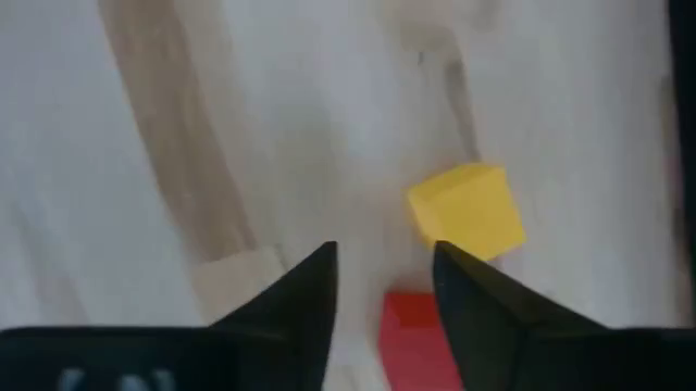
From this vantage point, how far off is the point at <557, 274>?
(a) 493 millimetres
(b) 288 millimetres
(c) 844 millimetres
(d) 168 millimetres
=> d
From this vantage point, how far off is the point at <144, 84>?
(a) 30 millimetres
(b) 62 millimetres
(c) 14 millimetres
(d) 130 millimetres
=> d
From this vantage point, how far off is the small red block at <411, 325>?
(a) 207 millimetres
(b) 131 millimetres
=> b
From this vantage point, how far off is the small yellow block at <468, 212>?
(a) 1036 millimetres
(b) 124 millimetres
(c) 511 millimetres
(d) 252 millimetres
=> b
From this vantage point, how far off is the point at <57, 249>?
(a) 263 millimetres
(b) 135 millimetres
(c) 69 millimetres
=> b
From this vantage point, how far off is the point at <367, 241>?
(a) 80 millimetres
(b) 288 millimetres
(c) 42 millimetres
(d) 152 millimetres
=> d
